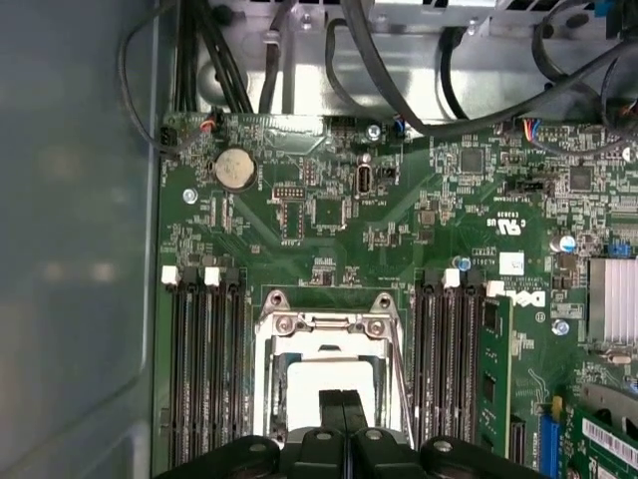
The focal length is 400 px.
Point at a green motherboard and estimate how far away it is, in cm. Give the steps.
Position in the image: (481, 229)
Endpoints: (157, 294), (608, 297)
Span in pixels = √((608 − 157)² + (297 − 294)²) = 451 px
Physical span ≈ 22.7 cm
Depth = focal length × physical span / span in pixels = 400 × 22.7 / 451 = 20.1 cm
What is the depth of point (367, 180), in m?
0.196
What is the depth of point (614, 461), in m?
0.158
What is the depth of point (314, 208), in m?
0.206
